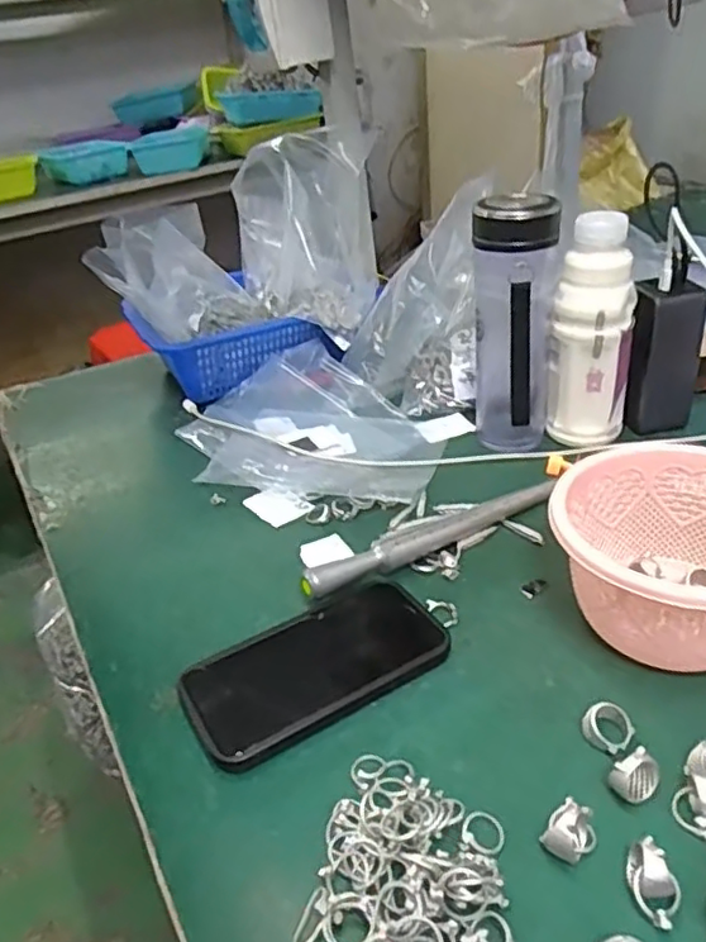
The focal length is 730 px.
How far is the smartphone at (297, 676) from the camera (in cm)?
44.5
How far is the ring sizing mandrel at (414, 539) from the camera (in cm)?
54.0
